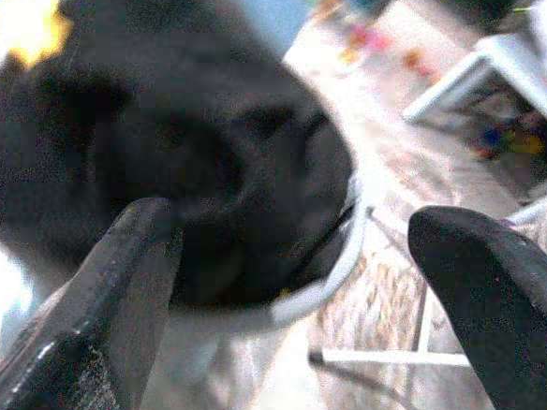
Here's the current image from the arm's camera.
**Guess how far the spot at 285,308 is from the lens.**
10.1 inches

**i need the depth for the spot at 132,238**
2.8 inches

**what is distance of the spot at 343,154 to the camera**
13.0 inches

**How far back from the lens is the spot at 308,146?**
11.0 inches

